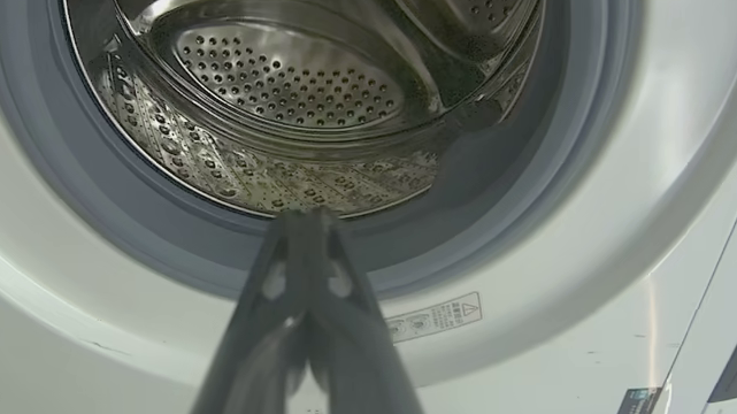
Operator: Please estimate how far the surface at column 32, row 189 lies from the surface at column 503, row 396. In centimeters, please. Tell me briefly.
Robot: Just about 35.4 cm.
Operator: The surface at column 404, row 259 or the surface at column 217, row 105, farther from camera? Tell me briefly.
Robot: The surface at column 217, row 105 sits farther back.
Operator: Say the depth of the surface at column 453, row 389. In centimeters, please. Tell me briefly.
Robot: I'd estimate 42.2 cm.
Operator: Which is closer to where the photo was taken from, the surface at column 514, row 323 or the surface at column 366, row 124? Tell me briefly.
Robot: The surface at column 514, row 323, it seems.
